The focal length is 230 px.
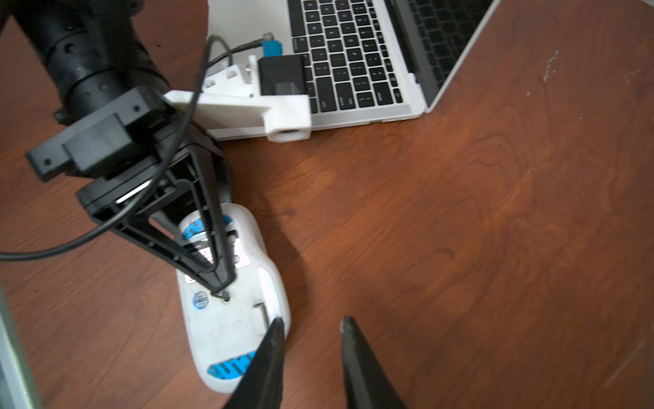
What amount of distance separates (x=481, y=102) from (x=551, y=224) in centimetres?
12.4

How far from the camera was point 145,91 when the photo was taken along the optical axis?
0.363 ft

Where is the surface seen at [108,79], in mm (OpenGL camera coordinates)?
(-117, 63, -128)

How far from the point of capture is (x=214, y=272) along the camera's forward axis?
0.140 metres

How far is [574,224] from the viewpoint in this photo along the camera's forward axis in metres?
0.194

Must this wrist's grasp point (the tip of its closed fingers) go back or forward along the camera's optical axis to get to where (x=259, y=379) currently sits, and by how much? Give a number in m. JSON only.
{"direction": "back", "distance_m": 0.031}

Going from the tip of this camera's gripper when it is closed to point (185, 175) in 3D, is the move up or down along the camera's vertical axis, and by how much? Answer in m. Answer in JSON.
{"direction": "up", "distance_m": 0.065}

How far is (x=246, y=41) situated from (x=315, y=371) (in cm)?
31.0

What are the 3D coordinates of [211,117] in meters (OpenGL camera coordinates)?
(-0.072, 0.053, -0.156)

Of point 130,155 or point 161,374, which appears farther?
point 161,374

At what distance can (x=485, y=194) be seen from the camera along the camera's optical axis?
0.203m

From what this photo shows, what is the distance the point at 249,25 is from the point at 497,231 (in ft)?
1.073

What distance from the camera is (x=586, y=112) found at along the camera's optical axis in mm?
232

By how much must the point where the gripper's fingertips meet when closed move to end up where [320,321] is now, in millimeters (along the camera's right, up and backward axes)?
(1, -32, -74)

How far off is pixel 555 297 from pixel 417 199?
0.395ft

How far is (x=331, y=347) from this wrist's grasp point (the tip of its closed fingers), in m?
0.084

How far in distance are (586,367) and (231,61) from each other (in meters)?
0.315

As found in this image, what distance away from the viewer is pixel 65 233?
0.192 metres

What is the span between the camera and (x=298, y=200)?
20.1 centimetres

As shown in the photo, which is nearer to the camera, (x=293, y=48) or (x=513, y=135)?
(x=513, y=135)

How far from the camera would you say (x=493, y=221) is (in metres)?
0.195

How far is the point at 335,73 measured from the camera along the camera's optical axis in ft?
0.795

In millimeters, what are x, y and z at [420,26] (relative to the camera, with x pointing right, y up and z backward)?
(95, 150, -210)

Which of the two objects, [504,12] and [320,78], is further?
[504,12]

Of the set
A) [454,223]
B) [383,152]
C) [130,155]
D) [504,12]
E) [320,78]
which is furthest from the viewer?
[504,12]

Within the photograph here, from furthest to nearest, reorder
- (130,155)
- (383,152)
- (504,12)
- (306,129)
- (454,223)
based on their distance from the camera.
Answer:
(504,12)
(383,152)
(454,223)
(306,129)
(130,155)

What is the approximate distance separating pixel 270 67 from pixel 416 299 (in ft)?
0.607
